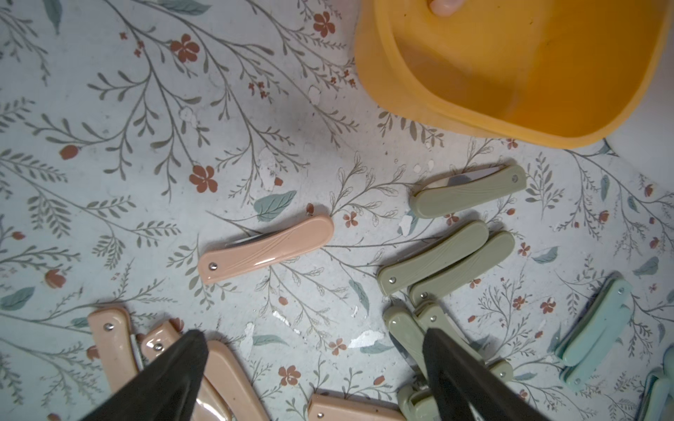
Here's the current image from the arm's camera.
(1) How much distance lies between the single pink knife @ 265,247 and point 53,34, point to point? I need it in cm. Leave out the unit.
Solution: 17.4
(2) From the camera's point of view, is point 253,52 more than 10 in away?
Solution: no
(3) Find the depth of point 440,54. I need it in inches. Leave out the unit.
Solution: 6.7
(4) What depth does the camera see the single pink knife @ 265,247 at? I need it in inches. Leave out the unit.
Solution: 6.7
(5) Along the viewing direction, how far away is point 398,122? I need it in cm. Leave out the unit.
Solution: 17.6
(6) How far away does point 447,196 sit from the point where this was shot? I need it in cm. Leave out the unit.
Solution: 18.4
